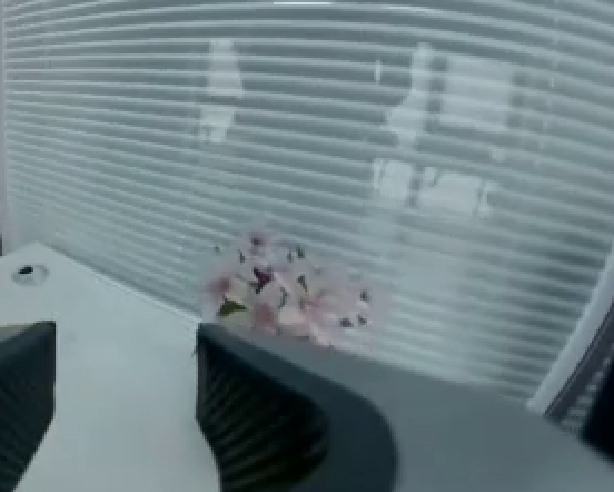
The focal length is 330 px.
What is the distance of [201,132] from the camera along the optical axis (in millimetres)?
421

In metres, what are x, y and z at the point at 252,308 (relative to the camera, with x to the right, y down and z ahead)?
(-0.048, 0.059, 0.324)

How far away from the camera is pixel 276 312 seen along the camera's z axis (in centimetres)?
32.6

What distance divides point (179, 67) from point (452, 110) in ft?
1.117

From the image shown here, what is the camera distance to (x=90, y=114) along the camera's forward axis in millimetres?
424

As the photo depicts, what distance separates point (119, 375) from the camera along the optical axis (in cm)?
35.6

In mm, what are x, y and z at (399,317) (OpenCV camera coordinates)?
(122, 93, 484)

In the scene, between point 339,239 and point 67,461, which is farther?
point 339,239

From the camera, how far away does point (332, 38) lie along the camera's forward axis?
1.188ft

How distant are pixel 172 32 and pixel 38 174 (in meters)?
0.387

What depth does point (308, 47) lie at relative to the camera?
36.7cm

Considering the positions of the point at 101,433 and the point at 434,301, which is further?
the point at 434,301

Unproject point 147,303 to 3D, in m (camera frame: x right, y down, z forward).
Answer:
(-0.230, 0.097, 0.479)

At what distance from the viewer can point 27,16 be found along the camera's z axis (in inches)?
13.84

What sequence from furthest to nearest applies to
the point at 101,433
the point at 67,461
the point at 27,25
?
the point at 27,25 > the point at 101,433 > the point at 67,461

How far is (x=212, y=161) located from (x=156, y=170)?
0.301 ft

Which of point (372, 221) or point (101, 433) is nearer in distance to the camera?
point (101, 433)

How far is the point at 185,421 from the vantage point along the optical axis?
1.125ft

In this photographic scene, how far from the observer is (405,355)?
0.503 m

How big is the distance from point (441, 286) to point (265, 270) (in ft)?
0.816

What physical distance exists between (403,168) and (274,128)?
16.0 centimetres

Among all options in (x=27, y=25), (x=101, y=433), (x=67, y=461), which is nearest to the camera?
(x=67, y=461)

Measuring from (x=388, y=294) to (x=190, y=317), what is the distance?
10.70 inches
